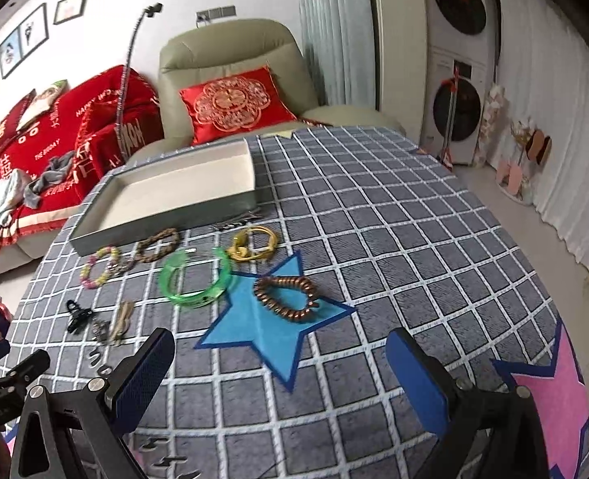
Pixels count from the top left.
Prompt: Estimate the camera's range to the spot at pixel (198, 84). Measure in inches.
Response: That's 38 inches.

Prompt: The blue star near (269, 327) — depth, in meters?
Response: Roughly 0.20 meters.

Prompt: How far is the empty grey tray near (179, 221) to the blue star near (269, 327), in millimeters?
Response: My estimate is 179 millimeters.

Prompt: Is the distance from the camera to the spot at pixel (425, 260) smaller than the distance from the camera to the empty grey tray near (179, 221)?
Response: yes

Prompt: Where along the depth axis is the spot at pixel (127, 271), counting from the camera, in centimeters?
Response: Roughly 25 centimeters from the viewpoint.

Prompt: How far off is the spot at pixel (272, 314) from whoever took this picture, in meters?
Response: I'd estimate 0.20 meters.

